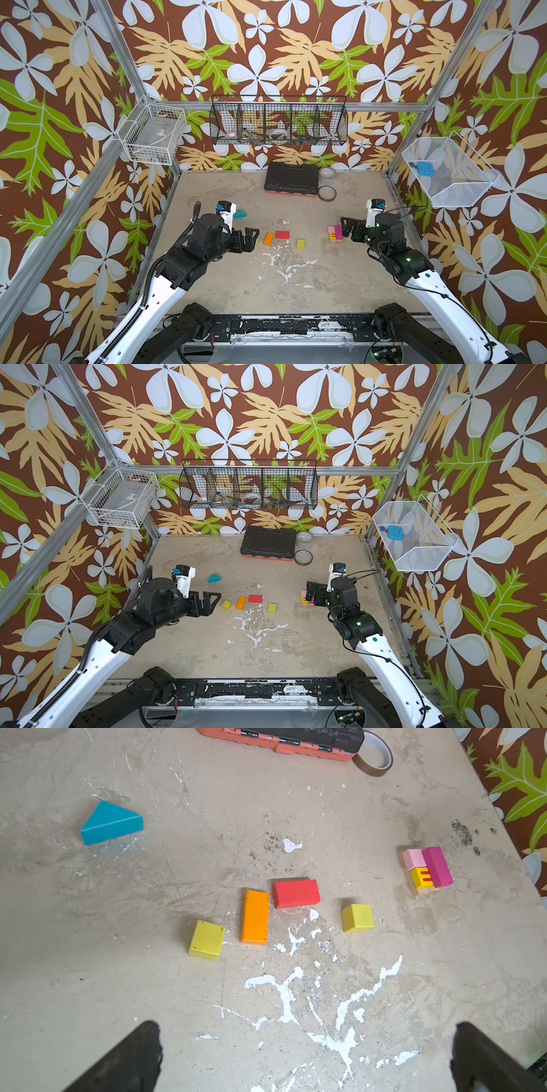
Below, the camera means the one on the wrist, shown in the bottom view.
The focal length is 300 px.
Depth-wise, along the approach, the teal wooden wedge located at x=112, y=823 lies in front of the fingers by 24.1 centimeters.
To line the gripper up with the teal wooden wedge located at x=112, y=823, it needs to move 19.9 centimeters to the left.
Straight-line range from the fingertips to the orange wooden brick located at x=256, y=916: 26.2 centimeters.
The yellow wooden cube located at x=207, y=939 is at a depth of 30.4 centimeters.
